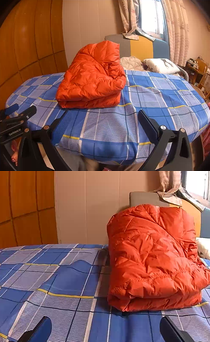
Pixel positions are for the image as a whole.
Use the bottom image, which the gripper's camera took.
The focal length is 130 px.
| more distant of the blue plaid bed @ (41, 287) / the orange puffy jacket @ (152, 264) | the blue plaid bed |
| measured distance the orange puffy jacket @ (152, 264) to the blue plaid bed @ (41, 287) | 285 millimetres |
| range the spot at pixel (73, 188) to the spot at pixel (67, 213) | 336 millimetres |
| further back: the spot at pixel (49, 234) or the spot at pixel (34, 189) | the spot at pixel (49, 234) |
